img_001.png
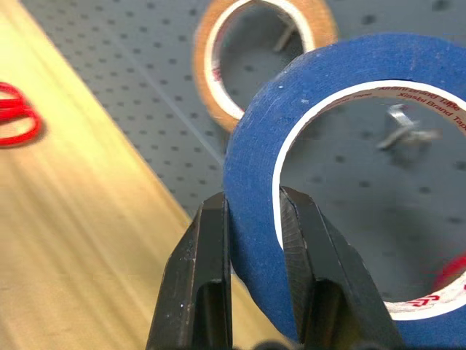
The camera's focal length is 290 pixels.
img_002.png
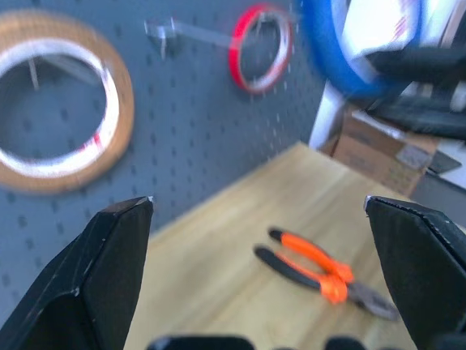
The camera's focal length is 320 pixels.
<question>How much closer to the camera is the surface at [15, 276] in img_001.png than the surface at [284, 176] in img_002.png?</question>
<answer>25.9 cm</answer>
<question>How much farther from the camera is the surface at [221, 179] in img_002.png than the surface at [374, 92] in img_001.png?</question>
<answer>31.0 cm</answer>
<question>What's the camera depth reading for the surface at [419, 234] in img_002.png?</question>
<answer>7.9 cm</answer>
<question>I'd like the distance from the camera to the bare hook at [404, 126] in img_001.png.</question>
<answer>16.8 cm</answer>
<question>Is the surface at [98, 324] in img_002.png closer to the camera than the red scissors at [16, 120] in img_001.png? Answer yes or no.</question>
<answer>yes</answer>
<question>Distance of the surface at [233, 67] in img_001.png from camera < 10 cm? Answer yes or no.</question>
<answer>no</answer>
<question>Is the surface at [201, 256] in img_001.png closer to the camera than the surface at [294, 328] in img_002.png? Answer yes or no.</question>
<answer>yes</answer>
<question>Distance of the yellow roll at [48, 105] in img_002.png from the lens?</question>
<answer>19.9 cm</answer>
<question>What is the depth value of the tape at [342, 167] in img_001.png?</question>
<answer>20.2 cm</answer>
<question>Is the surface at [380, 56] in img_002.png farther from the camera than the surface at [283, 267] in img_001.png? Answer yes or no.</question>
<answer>yes</answer>
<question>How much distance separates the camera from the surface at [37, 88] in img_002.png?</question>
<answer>18.9 cm</answer>
